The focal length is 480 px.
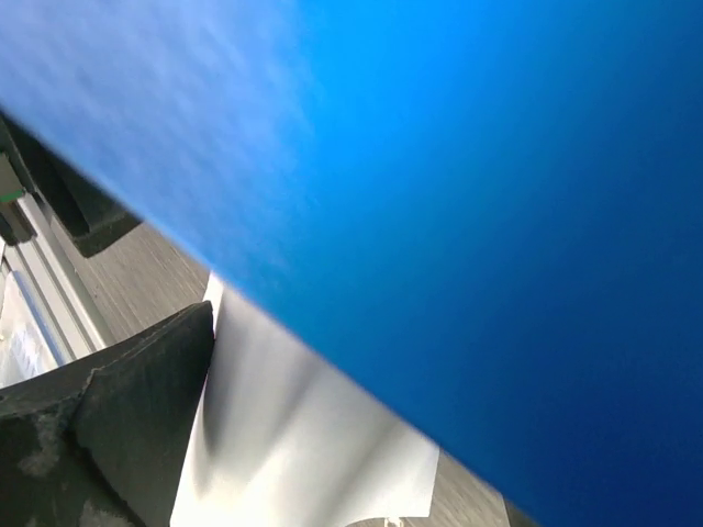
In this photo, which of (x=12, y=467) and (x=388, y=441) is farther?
(x=388, y=441)

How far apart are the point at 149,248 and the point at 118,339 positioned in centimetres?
7.5

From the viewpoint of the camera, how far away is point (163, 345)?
11.0cm

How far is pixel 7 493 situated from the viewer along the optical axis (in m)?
0.061

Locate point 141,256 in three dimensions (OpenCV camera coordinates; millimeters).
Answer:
(-125, -4, 281)

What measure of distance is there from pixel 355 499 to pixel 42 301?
330 mm

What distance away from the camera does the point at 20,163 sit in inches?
5.45

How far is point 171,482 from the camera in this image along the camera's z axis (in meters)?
0.117

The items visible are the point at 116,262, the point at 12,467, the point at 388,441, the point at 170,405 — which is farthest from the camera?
the point at 116,262

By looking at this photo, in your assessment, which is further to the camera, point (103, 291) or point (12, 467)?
point (103, 291)

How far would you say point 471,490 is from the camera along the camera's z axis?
0.156 m

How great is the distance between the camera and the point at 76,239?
0.622 ft

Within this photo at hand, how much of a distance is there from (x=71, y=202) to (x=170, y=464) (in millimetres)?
125

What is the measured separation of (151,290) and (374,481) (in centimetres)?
17.3

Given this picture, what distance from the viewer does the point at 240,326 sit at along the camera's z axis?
15.7cm

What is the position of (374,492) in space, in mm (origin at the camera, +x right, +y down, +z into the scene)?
(8, 86, 177)

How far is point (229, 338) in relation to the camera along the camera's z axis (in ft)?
0.520

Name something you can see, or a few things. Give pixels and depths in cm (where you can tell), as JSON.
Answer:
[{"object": "files", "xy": [299, 440], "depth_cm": 17.5}, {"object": "folder", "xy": [540, 220]}]
